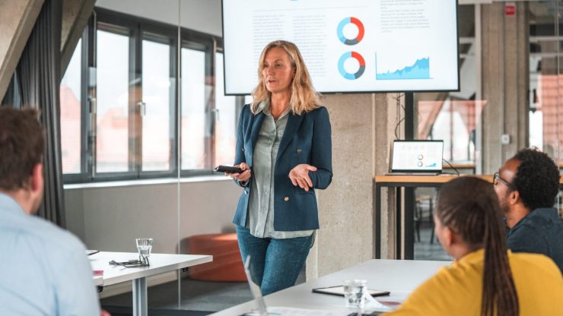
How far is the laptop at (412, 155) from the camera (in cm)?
500.8
